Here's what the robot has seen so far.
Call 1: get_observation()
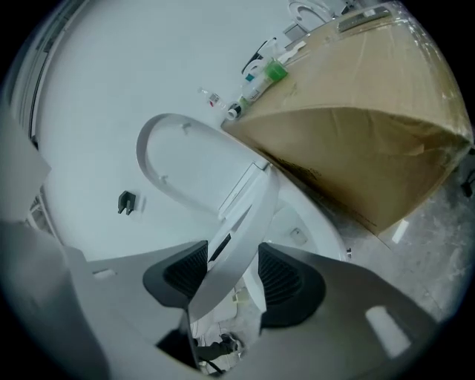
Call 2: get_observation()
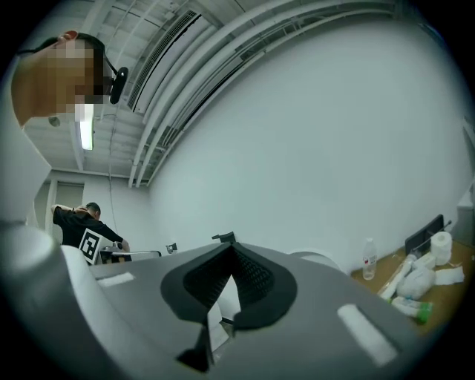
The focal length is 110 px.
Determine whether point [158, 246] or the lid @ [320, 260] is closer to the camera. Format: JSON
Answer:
{"result": "lid @ [320, 260]"}
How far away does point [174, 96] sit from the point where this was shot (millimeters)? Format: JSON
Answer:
{"result_mm": 954}
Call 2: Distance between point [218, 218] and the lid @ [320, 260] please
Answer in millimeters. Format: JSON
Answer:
{"result_mm": 793}
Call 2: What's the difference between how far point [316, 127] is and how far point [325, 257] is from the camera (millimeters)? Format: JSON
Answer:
{"result_mm": 243}
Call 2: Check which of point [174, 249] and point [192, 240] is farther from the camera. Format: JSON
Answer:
{"result": "point [174, 249]"}
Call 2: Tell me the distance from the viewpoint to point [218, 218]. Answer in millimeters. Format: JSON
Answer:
{"result_mm": 955}
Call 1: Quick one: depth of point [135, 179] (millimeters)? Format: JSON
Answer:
{"result_mm": 633}
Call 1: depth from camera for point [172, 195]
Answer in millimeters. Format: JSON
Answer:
{"result_mm": 492}
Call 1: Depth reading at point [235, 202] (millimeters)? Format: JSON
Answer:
{"result_mm": 520}
